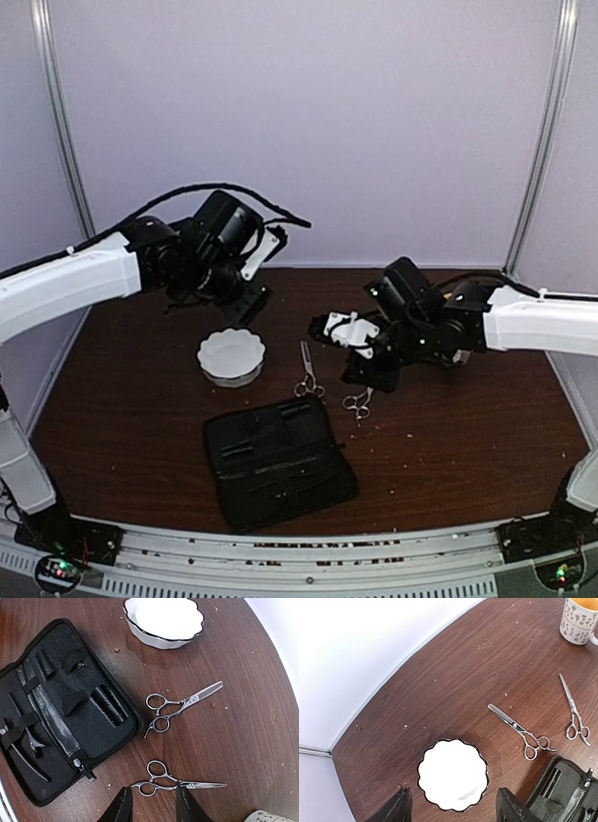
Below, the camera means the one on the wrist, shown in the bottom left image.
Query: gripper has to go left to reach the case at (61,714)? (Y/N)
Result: Y.
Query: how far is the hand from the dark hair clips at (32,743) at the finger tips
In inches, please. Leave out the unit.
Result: 7.0
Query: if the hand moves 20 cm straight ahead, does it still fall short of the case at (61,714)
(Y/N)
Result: N.
